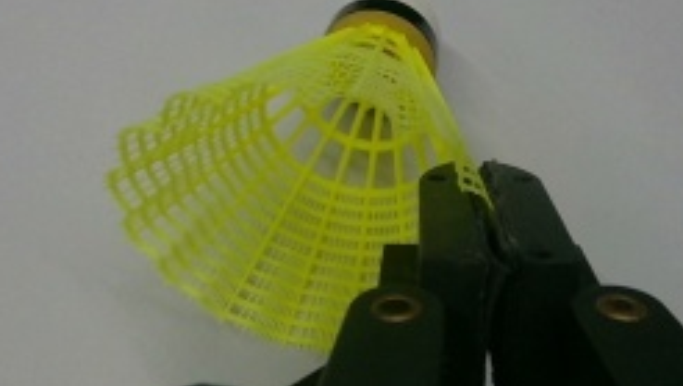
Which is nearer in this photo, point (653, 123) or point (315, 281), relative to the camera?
point (315, 281)

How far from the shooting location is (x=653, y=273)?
0.13 meters

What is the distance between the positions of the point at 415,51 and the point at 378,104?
0.65 inches

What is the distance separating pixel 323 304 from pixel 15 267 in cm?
6.9

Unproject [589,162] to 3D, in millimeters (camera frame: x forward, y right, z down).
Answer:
(141, 61, -7)

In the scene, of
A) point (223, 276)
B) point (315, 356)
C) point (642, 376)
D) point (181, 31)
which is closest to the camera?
point (642, 376)

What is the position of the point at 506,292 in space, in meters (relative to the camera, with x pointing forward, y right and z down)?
(0.078, 0.022, 0.013)

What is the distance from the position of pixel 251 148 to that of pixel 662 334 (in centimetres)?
8.8

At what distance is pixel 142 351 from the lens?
0.12 meters

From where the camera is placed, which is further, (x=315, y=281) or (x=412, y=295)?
(x=315, y=281)

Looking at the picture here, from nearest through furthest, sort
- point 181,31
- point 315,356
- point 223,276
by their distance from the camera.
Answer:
point 315,356 < point 223,276 < point 181,31

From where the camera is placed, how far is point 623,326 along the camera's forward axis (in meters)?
0.07

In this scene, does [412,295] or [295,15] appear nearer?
[412,295]

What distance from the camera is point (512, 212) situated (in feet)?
0.28

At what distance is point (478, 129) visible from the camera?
0.15 meters

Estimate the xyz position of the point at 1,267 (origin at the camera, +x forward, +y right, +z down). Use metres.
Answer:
(0.134, -0.069, 0.015)

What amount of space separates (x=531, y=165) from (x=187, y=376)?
0.09 m

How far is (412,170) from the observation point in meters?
0.13

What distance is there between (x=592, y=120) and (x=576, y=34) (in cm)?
3.0

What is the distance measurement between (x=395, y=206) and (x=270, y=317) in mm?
32

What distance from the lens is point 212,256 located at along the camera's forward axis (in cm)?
13.0

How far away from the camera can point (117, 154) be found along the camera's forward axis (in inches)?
5.70

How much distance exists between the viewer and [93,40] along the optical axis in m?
0.16
